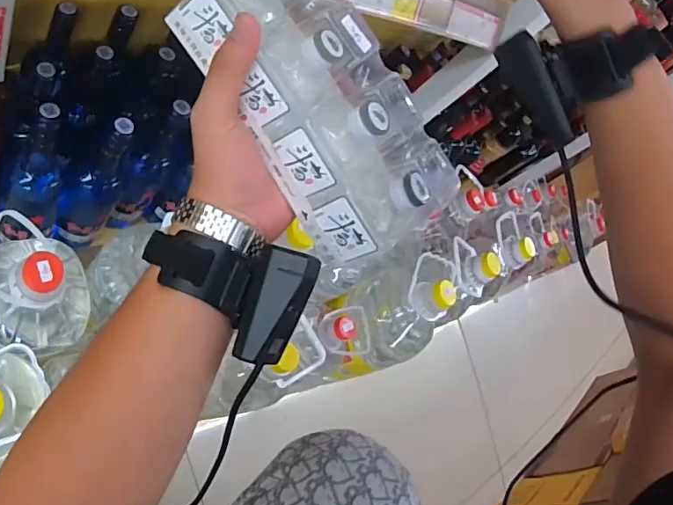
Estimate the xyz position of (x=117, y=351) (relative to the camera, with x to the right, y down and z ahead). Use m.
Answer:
(-0.119, 0.056, 0.278)

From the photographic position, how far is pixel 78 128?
2.069 feet

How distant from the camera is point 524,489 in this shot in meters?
1.218

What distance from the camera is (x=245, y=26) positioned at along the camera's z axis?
0.891 feet

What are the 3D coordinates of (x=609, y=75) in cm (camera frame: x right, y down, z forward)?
(16.3, -9.2, 26.5)

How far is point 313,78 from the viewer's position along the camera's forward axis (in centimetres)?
30.0

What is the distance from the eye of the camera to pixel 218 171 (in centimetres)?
30.8

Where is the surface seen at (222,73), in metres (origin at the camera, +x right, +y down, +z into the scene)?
(-0.059, -0.099, 0.284)

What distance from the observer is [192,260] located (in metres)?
0.302

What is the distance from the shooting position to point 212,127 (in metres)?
0.298

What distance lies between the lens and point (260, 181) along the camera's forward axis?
0.323 metres

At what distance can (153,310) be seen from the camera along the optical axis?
29.4 centimetres
